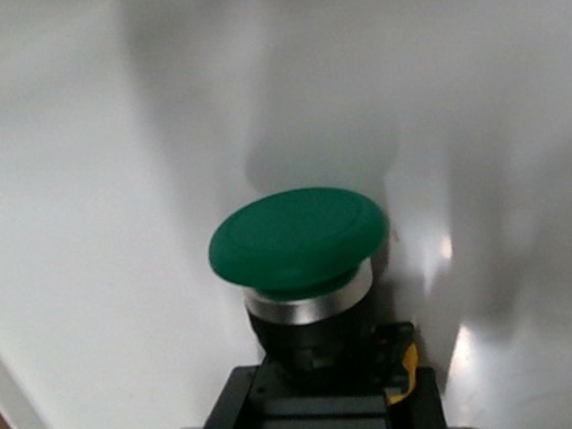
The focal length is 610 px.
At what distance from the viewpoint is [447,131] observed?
0.445 ft

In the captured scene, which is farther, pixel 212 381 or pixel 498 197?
pixel 212 381

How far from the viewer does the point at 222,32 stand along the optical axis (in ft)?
0.47

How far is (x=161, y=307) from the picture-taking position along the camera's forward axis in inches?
7.00

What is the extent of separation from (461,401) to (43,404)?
0.426 ft

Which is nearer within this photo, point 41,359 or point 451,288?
point 451,288

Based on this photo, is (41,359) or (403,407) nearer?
(403,407)

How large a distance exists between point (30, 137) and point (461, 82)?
0.11 metres

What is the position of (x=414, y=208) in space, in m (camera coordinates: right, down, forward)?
(0.031, -0.001, 0.145)

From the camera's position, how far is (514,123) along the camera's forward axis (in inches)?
5.13

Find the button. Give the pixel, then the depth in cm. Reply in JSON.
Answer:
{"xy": [297, 245], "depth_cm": 12.5}

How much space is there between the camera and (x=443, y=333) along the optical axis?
0.513 ft

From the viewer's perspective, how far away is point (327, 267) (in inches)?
4.84

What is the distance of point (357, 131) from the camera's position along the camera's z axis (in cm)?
14.2

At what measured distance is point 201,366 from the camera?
0.598ft

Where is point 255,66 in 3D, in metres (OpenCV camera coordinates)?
(-0.007, -0.035, 0.143)

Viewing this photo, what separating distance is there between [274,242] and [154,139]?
0.05m

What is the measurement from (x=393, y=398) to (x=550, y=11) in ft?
0.29
